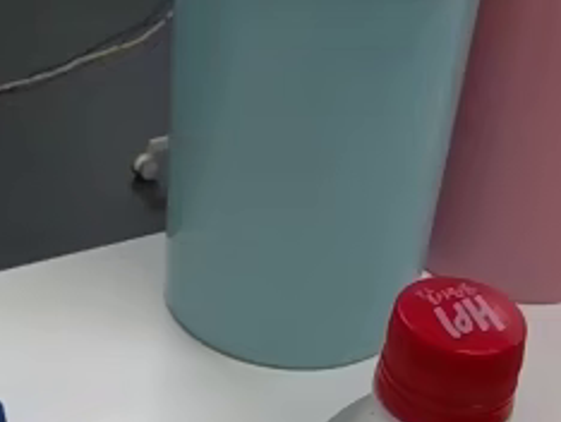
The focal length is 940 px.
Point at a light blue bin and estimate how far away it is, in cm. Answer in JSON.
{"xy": [315, 87], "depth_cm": 43.3}
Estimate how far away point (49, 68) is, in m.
3.04
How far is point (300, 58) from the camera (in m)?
0.43
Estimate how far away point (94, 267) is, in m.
0.57
